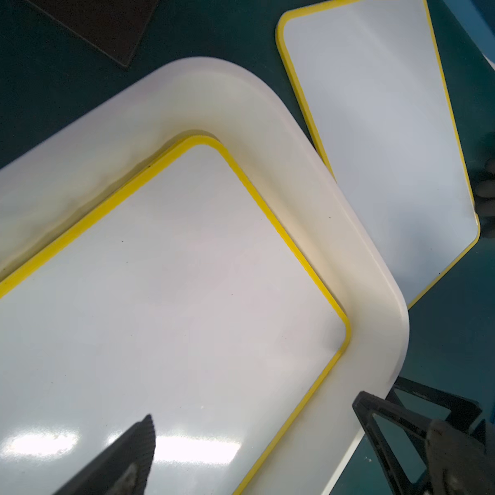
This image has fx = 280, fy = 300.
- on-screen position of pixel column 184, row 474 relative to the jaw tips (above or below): below
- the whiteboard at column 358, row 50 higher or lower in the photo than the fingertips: higher
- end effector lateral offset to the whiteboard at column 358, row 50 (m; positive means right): +0.07
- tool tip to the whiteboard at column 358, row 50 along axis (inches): 11
